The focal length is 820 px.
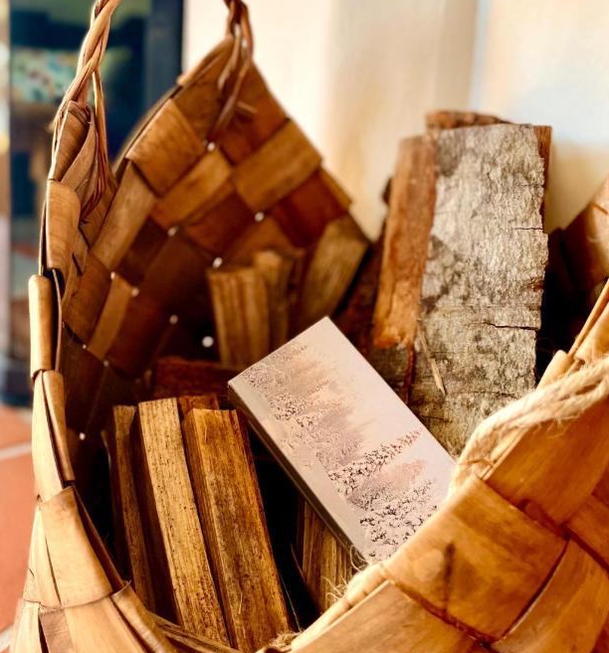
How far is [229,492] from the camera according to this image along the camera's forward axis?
49 cm

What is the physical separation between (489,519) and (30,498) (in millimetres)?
525

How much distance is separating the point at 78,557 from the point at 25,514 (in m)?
0.35

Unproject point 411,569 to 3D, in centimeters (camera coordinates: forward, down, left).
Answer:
(35, 10, -4)

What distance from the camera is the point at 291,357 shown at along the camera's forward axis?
1.69ft

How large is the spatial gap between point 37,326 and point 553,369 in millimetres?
269

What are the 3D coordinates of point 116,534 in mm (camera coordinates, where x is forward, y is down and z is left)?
(520, 131, 118)

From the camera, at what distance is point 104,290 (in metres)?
0.60

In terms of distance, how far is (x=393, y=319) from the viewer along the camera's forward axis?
1.89 feet

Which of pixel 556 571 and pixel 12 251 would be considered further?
pixel 12 251

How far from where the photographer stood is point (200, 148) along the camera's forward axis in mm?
653

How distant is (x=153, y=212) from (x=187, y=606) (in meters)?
0.31

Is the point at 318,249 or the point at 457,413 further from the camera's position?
the point at 318,249

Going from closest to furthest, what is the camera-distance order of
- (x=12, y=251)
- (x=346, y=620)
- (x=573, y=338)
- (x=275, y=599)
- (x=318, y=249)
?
1. (x=346, y=620)
2. (x=275, y=599)
3. (x=573, y=338)
4. (x=318, y=249)
5. (x=12, y=251)

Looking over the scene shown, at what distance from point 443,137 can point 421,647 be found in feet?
1.19

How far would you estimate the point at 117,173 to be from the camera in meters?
0.59

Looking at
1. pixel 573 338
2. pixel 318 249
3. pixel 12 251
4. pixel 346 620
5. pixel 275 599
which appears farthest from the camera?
pixel 12 251

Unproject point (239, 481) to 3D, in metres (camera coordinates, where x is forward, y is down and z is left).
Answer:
(0.49, 0.09, 0.04)

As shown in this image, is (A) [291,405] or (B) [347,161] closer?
(A) [291,405]

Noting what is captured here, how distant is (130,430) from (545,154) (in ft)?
1.08

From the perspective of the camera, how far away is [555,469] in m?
0.36

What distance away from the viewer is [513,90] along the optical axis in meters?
0.69

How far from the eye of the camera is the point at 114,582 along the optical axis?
403mm
